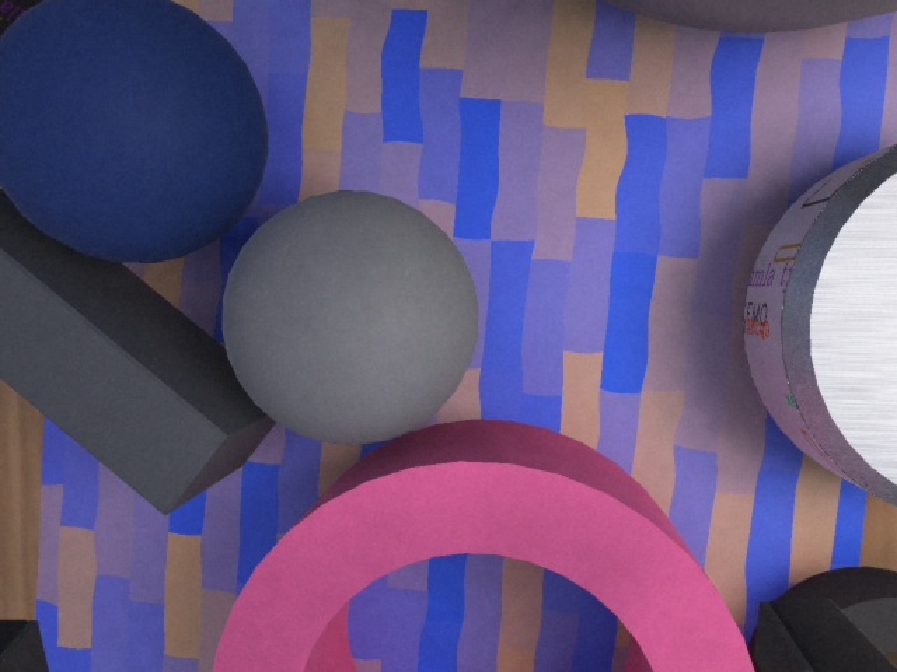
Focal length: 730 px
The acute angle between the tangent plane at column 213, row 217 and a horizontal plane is 79 deg.
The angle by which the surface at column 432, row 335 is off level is 49 deg.
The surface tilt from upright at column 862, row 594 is 1 deg.
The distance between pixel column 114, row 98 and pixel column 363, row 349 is 2.6 in.
